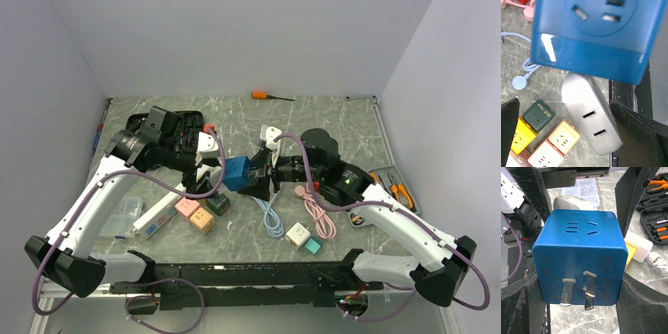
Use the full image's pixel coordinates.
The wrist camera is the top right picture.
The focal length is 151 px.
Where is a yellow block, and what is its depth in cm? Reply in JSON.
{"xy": [524, 133], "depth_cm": 33.3}
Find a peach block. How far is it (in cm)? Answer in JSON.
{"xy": [564, 137], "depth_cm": 34.3}
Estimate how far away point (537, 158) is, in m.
0.33
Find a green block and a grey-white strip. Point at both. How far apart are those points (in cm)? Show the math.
Green block: pixel (538, 116), depth ≈ 34.7 cm
Grey-white strip: pixel (590, 115), depth ≈ 8.1 cm
Offset across the image ≈ 10.2 cm
Depth offset = 34.7 − 8.1 = 26.6 cm
Total distance = √(offset across the image² + depth offset²) = √(10.2² + 26.6²) = 28.5 cm
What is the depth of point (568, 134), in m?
0.34
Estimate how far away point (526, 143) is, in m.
0.33
